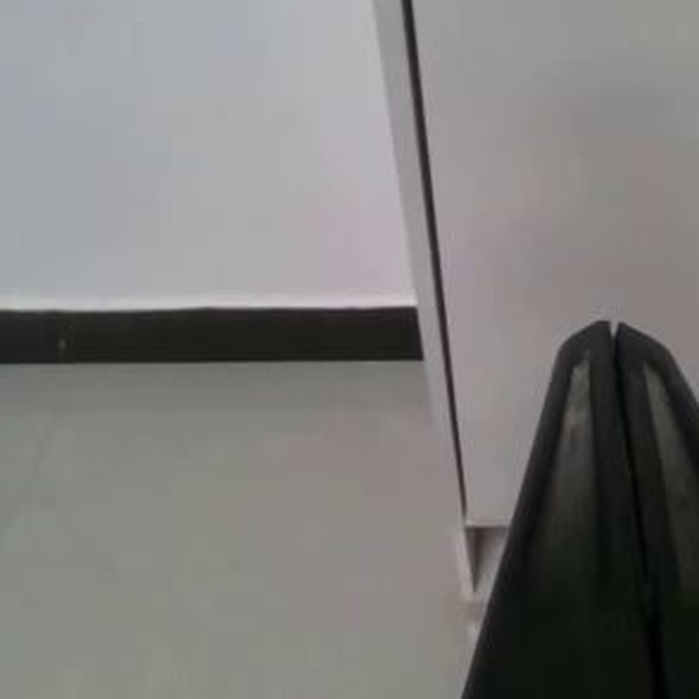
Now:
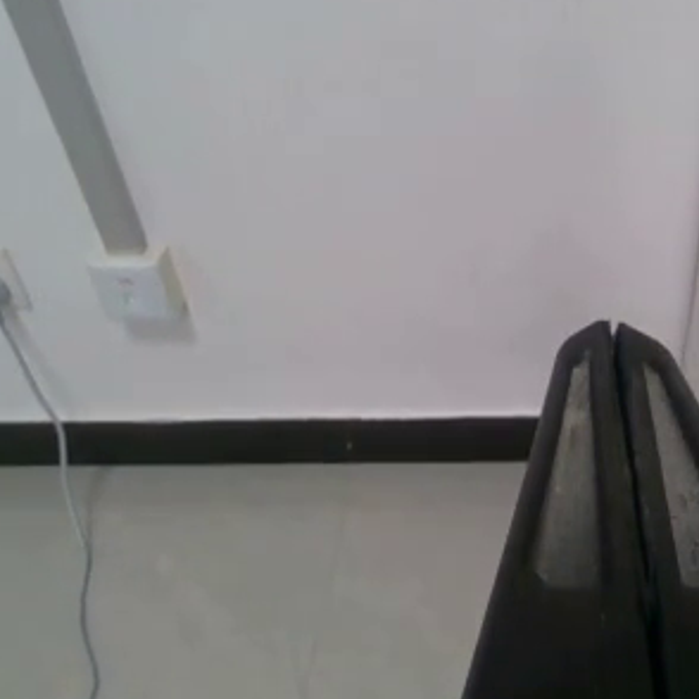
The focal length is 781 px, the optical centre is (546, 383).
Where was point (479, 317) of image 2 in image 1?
[166, 179]
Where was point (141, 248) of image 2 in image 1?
out of view
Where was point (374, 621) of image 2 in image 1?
[55, 565]
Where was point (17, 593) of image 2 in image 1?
out of view
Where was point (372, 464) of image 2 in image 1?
[93, 366]
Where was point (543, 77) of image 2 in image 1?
out of view
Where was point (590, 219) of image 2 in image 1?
[275, 37]
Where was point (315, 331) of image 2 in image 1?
out of view
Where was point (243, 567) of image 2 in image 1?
out of view
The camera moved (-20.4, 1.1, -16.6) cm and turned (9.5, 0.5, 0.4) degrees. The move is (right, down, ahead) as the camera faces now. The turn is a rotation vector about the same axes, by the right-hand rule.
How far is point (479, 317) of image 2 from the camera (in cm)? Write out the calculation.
In image 1: (166, 179)
Lens distortion: small
With the camera's turn undone = (166, 179) rotated by (-9.5, -0.5, -0.4) degrees = (168, 315)
Disparity in x = 168 − 479 = -311 px
Pixels from centre = 168 − 546 = -378 px
Depth = (focal length × move right − pixels from centre × move ahead) / disparity = (781 × (-20.4) − (-378) × (-16.6)) / (-311) = (-15932.4 − 6274.8) / (-311) = -22207.2 / (-311) = 71.4 cm
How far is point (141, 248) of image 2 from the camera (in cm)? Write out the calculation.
In image 1: out of view, so can't triangulate
Estimated depth ≈ 64.5 cm
